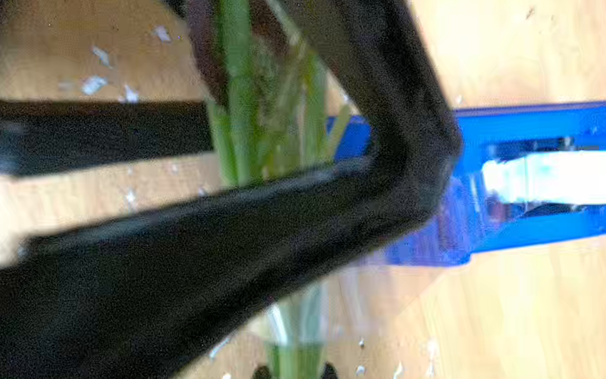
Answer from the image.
Please tell me the depth of the spot at <529, 121> as seen from the camera. In millimetres, please.
178 mm

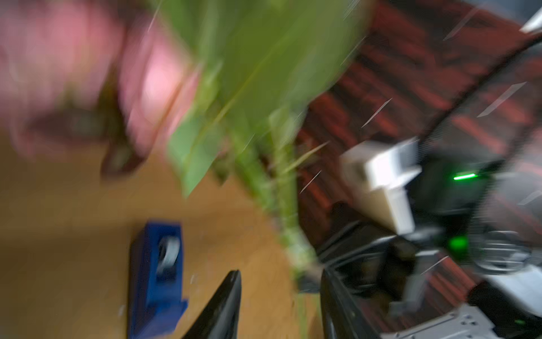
Please tell me the depth of the spot at <460, 279> as seen from the camera. In millimetres, please.
535 mm

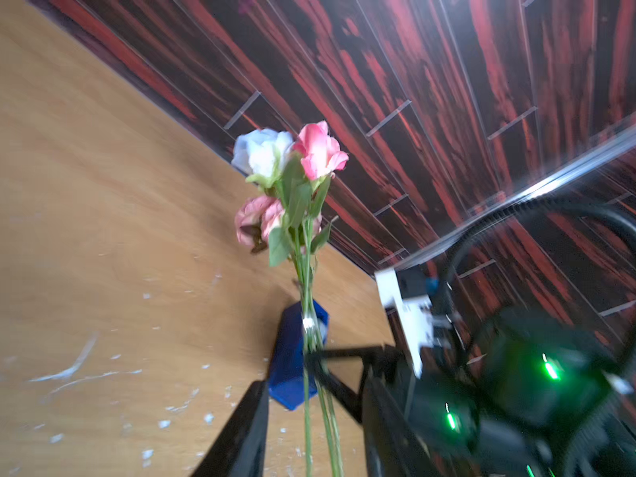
Please tell me the depth of the spot at <357, 353> as seen from the camera. In millimetres, please.
259 mm

